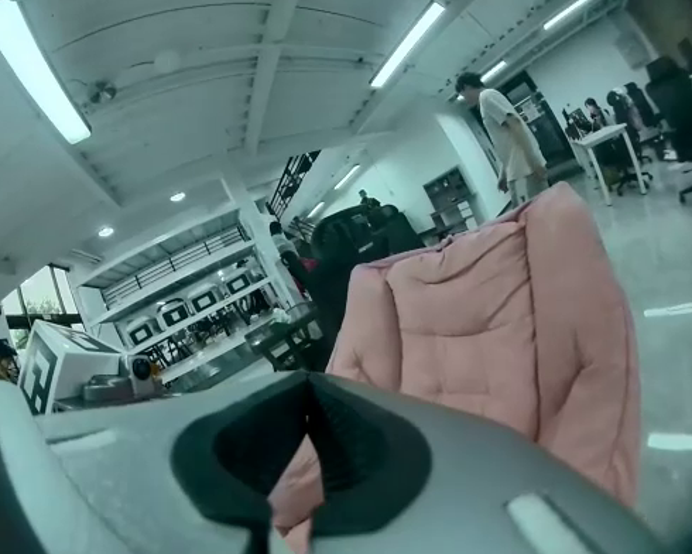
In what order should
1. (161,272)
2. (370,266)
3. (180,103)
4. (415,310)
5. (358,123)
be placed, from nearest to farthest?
(415,310) < (370,266) < (180,103) < (161,272) < (358,123)

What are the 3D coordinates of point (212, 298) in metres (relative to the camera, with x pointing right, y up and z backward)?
(-1.338, -0.235, -1.884)

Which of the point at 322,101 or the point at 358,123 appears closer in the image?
the point at 322,101

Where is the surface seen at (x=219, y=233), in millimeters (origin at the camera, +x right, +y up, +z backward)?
(-1585, 547, -2357)

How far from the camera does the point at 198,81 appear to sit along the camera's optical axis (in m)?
1.218

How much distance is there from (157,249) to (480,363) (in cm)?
267.9

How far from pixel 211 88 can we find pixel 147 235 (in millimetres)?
2332

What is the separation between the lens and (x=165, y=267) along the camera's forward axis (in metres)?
1.987

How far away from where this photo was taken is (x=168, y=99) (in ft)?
3.866

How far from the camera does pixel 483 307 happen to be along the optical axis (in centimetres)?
44.8

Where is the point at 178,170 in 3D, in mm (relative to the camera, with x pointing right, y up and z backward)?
(-2161, 1425, -2084)

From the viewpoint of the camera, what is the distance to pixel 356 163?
15.022ft

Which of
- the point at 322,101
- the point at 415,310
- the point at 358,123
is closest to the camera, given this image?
the point at 415,310

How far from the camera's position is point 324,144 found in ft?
10.912

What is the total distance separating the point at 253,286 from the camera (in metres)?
2.025

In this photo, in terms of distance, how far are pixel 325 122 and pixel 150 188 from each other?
2904 millimetres

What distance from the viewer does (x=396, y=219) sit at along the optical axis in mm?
2206

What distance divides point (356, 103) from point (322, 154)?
1349mm

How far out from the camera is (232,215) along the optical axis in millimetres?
2195

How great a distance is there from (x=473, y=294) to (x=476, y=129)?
233.25 inches

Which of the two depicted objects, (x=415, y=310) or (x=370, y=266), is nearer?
(x=415, y=310)

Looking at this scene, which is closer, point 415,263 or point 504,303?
point 504,303
